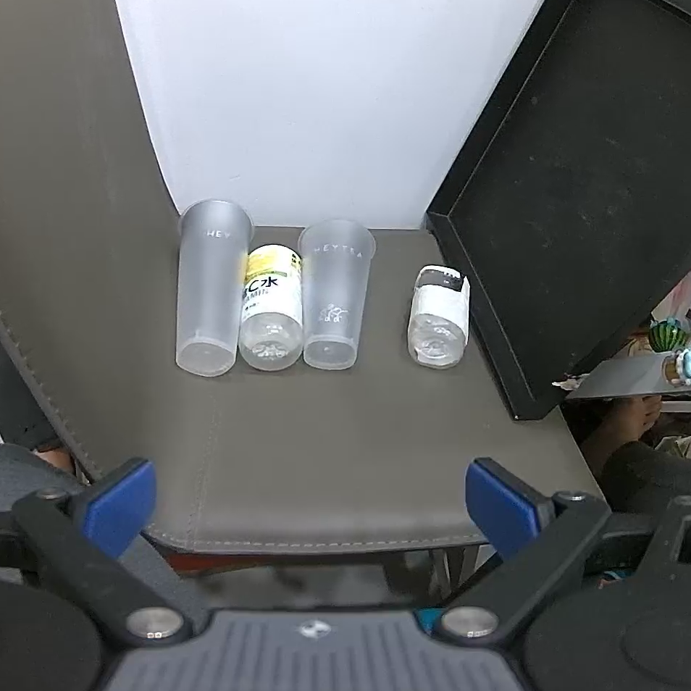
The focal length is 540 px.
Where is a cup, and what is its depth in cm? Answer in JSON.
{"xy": [337, 250], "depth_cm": 55.3}
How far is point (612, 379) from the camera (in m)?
0.498
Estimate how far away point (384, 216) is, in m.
0.721
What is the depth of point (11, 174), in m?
0.238
